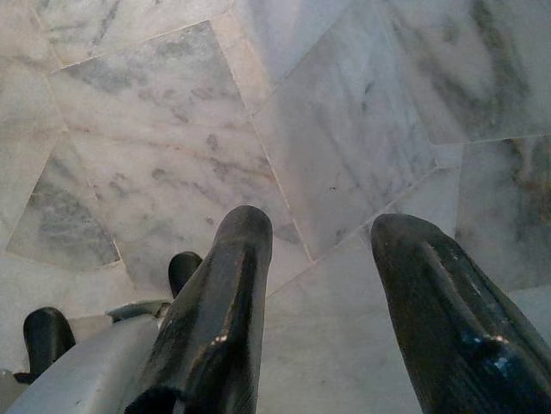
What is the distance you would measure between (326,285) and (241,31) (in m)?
0.508

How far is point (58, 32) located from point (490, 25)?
2.773ft

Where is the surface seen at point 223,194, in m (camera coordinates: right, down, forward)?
(-0.098, -0.016, 0.649)

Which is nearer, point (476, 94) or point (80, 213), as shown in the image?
point (80, 213)

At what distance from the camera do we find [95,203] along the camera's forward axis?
2.055ft

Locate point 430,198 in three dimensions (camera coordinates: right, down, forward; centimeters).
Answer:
(30.9, -0.9, 69.1)

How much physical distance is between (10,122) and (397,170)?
72.0 centimetres

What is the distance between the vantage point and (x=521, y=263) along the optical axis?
28.11 inches

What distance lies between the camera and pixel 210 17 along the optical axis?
0.650 m

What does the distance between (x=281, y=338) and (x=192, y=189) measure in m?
0.327

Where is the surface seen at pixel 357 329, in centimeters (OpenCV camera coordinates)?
(15.8, 24.3, 67.1)

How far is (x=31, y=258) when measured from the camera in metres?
0.610

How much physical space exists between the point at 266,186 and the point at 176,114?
21.3 centimetres

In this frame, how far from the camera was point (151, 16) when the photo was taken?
0.640 meters

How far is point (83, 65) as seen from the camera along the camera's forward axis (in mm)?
629

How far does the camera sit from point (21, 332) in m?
0.602

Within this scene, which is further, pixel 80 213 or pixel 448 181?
pixel 448 181

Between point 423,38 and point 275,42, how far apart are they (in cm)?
30.0

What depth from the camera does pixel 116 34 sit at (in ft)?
2.082

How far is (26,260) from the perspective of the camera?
23.98 inches
